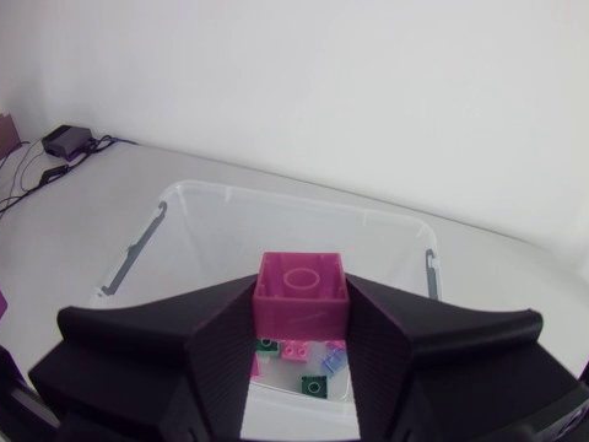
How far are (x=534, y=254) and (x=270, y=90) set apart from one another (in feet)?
2.167

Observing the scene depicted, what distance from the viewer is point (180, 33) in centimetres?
44.3

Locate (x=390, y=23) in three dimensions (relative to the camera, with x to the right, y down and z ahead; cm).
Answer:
(14.4, -29.6, 32.6)

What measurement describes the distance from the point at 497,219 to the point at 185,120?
0.738 meters

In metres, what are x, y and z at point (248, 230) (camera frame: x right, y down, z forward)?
(-0.052, 0.011, 0.311)

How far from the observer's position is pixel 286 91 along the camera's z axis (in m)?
0.470

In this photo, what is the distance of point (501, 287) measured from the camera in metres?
0.394

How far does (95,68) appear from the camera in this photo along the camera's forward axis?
57.0cm

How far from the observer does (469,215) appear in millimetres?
501

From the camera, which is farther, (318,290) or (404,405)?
(318,290)

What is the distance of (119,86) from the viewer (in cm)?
59.0

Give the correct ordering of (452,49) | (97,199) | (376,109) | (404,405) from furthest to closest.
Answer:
1. (97,199)
2. (376,109)
3. (452,49)
4. (404,405)

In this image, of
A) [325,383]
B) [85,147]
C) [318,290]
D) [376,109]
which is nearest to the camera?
[318,290]

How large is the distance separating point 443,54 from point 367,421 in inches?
18.00

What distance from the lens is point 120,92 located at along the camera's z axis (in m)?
0.605

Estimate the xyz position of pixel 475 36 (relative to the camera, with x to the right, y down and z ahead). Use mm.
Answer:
(270, -274, 283)

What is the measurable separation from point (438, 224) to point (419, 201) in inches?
2.41

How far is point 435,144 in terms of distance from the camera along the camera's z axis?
435mm

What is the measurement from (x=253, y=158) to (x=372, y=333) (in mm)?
576

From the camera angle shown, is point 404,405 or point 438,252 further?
point 438,252

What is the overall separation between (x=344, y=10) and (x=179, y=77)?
37.8 cm

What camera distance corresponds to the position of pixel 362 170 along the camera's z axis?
52.8cm

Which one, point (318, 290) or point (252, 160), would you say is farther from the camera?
point (252, 160)
